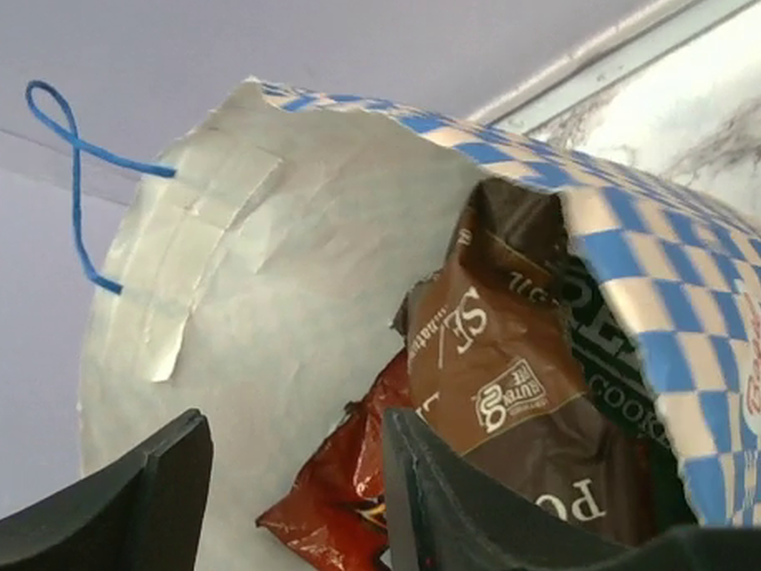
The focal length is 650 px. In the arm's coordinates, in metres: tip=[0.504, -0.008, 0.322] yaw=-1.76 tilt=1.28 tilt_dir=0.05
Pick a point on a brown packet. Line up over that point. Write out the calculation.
Brown packet: at (569, 468)
Going straight down, the gripper lands at: (516, 471)
Offset right in the image: about 0.019 m
Offset up in the image: about 0.000 m
Image right, in the arm's axes = (cos(yaw), sin(yaw)) = (cos(-1.76), sin(-1.76)) = (-0.188, -0.982)
Image up, in the arm's axes = (-sin(yaw), cos(yaw)) = (0.982, -0.188)
Move = offset right * image right + offset up * image up = 0.019 * (-0.188, -0.982) + 0.000 * (0.982, -0.188) = (-0.004, -0.019) m
Goal = tip + move = (0.504, -0.008) + (-0.004, -0.019) = (0.500, -0.027) m
Length of the move = sqrt((-0.004)^2 + (-0.019)^2) = 0.019 m
Lined up before the move (within 0.02 m)? 0.019 < 0.02, so yes
